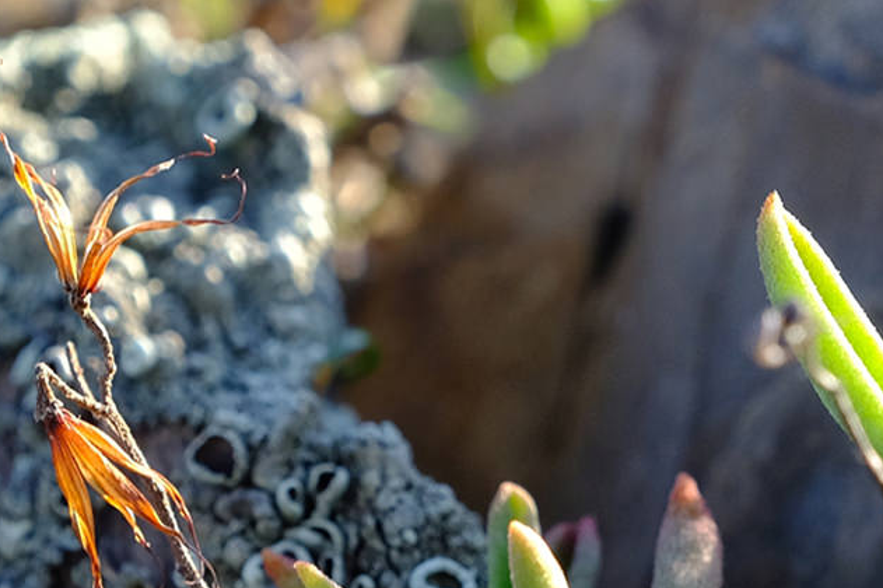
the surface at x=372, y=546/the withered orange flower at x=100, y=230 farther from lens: the surface at x=372, y=546
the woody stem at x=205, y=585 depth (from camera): 15.4 centimetres
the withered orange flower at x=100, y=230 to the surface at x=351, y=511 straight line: 5.0 centimetres
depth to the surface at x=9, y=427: 20.2 centimetres
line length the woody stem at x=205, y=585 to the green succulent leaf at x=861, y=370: 5.4 centimetres
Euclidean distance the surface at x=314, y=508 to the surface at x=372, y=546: 0.7 centimetres
